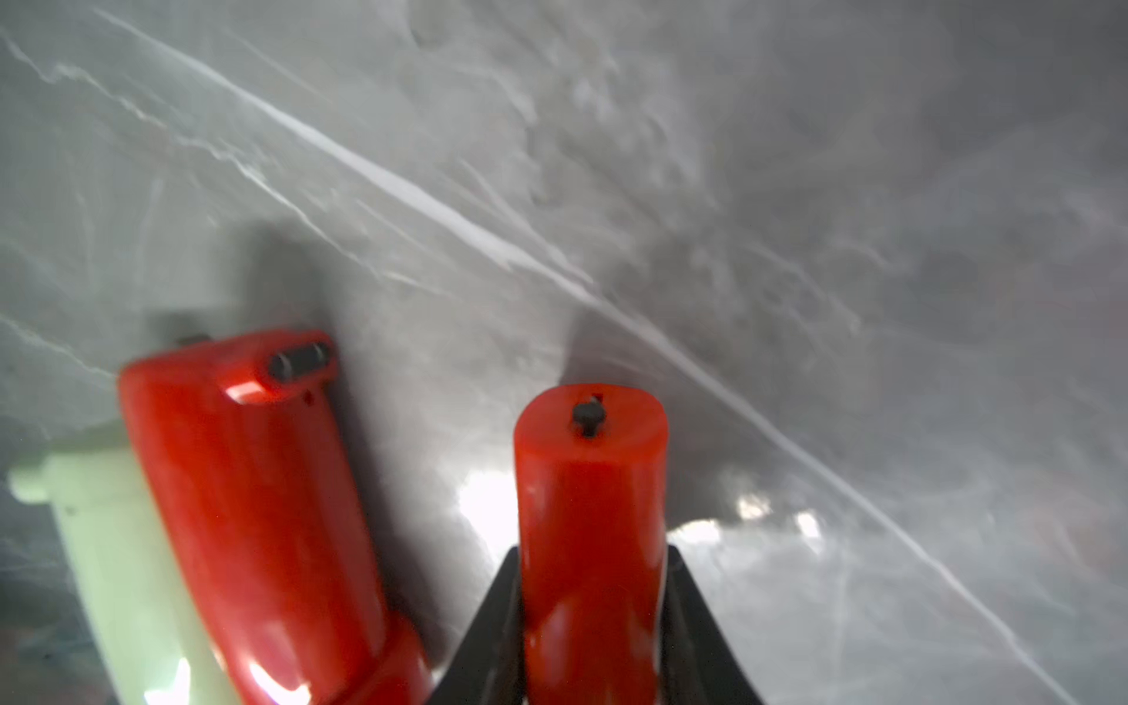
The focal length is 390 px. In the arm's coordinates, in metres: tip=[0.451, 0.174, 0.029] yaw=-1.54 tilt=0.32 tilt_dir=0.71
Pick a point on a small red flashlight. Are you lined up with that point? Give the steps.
Small red flashlight: pixel (589, 488)
Going straight down, the gripper lands at: (585, 569)
Error right in the picture ≈ 0.005 m
Error up in the picture ≈ 0.034 m
Picture right, in the arm's axes = (cos(yaw), sin(yaw)) = (cos(-1.54), sin(-1.54)) = (0.031, -1.000)
Picture up, in the arm's axes = (-sin(yaw), cos(yaw)) = (1.000, 0.031)
Move = error right · picture right + error up · picture up = 0.005 · (0.031, -1.000) + 0.034 · (1.000, 0.031) = (0.034, -0.004) m
Goal = tip + move = (0.451, 0.174) + (0.034, -0.004) = (0.485, 0.170) m
Length of the move = √(0.034² + (-0.004)²) = 0.034 m
Lined up (within 0.02 m)? 0.034 ≥ 0.02, so no
